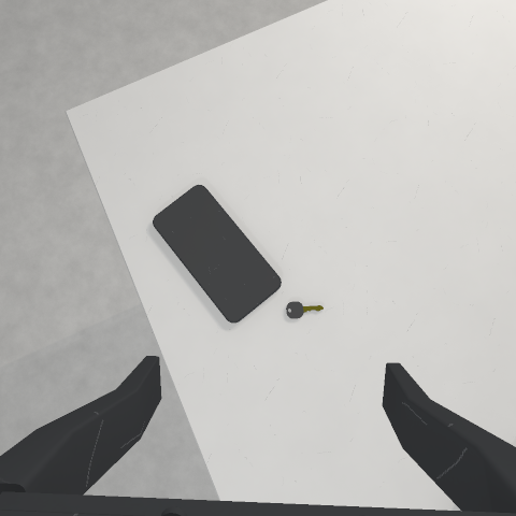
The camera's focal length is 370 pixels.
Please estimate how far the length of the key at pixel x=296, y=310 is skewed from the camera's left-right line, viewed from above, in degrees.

4

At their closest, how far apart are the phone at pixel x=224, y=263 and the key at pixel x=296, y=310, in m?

0.019

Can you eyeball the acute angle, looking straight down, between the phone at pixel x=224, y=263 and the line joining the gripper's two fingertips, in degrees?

50

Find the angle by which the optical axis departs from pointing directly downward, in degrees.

10

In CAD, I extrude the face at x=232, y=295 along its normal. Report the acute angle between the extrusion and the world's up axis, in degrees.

0

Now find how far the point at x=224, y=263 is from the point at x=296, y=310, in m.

0.095

